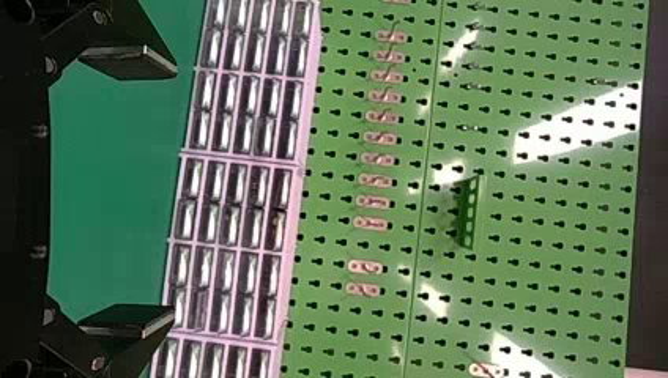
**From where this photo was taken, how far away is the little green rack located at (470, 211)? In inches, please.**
The camera is 29.2 in from the little green rack located at (470, 211).

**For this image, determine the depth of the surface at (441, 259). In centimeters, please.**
The surface at (441, 259) sits about 77.4 cm away.

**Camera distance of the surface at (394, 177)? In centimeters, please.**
Depth: 78.8 cm.

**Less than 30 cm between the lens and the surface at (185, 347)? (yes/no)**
No

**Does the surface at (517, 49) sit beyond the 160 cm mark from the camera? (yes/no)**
No

